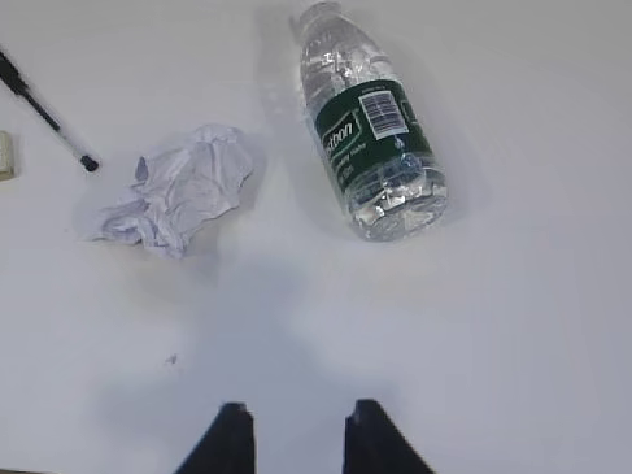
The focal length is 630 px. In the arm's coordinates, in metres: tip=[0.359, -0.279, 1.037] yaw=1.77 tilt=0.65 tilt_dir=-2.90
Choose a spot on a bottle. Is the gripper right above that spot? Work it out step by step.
Bottle: pixel (371, 124)
Spot straight below the gripper: (302, 426)
Gap right in the picture ≈ 0.042 m
Gap up in the picture ≈ 0.174 m
Picture right, in the arm's axes = (cos(yaw), sin(yaw)) = (cos(1.77), sin(1.77)) = (-0.198, 0.980)
Picture up, in the arm's axes = (-sin(yaw), cos(yaw)) = (-0.980, -0.198)
Move = gap right × picture right + gap up × picture up = 0.042 × (-0.198, 0.980) + 0.174 × (-0.980, -0.198) = (-0.179, 0.007) m
Goal = tip + move = (0.359, -0.279) + (-0.179, 0.007) = (0.180, -0.272) m
Distance to move = √((-0.179)² + 0.007²) = 0.179 m
Lined up (within 0.02 m)? 0.179 ≥ 0.02, so no
